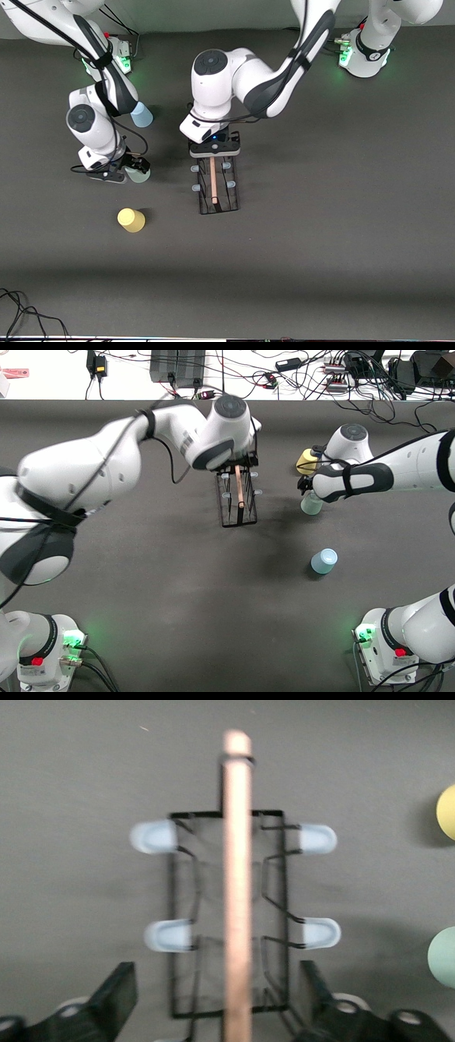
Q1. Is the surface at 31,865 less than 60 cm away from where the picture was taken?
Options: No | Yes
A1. Yes

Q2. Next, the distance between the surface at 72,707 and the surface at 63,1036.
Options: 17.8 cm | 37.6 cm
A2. 37.6 cm

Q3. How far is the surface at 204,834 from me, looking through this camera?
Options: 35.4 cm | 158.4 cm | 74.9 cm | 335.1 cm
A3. 35.4 cm

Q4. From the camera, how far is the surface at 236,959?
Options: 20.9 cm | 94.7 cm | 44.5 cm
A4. 20.9 cm

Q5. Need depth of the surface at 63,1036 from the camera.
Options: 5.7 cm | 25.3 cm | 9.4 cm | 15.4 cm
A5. 9.4 cm

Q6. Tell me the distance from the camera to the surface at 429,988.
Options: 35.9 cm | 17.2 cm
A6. 35.9 cm

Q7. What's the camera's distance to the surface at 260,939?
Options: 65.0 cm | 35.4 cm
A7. 35.4 cm

